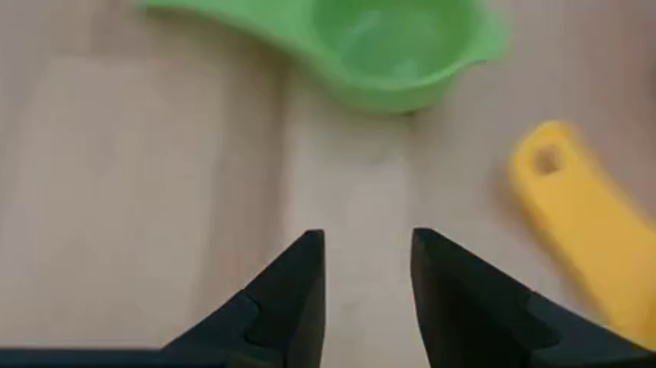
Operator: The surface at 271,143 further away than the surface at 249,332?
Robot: Yes.
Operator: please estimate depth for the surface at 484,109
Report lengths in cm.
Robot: ~18.8 centimetres.
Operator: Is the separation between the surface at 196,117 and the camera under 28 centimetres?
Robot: Yes.
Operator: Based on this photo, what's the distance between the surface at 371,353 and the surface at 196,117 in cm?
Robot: ~10.0 centimetres.
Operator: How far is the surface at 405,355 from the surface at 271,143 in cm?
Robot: ~8.3 centimetres.
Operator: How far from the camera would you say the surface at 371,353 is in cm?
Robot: ~15.4 centimetres.
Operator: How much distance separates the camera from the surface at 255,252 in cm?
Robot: ~16.1 centimetres.
